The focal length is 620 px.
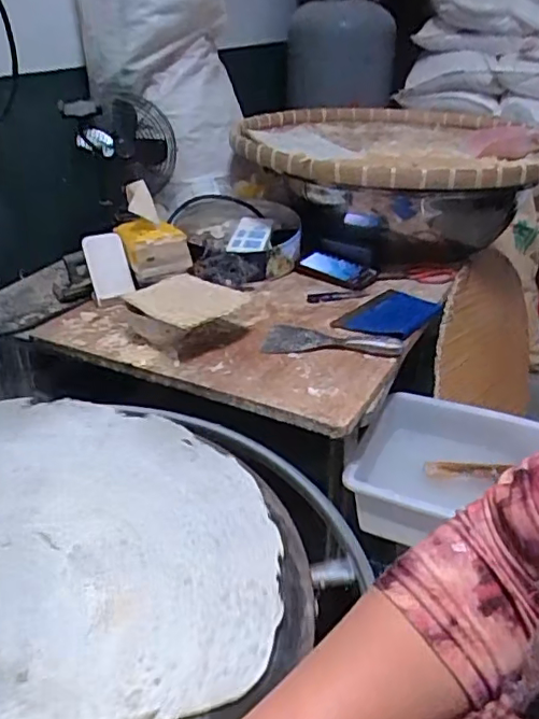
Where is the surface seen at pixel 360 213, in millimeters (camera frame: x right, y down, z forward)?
(188, -299, 1267)

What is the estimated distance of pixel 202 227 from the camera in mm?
1429

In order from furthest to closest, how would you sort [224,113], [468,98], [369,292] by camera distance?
[468,98], [224,113], [369,292]

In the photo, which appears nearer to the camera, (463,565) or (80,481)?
(463,565)

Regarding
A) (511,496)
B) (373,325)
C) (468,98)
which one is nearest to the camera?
(511,496)

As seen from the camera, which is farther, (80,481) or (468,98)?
(468,98)

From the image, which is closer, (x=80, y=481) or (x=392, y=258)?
(x=80, y=481)

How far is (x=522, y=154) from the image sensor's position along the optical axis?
128.6 centimetres

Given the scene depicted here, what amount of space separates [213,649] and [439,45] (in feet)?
6.567

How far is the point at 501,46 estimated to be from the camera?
6.261 ft

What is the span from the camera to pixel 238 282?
46.78 inches

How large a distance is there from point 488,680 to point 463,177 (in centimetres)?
90.2

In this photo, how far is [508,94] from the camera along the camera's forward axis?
1860 millimetres

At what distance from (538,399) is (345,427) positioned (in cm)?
123.2

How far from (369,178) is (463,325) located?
375 mm

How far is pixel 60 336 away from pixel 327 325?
0.449 metres

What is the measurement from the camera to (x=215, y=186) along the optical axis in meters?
1.545

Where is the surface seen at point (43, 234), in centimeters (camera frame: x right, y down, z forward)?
(-47.1, -26.2, 131.7)

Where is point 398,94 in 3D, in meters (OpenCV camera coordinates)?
(0.439, -0.899, 2.097)

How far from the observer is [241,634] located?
510 mm

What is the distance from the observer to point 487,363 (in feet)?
4.269

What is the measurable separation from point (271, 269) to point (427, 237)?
12.85 inches

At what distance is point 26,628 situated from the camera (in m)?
0.528
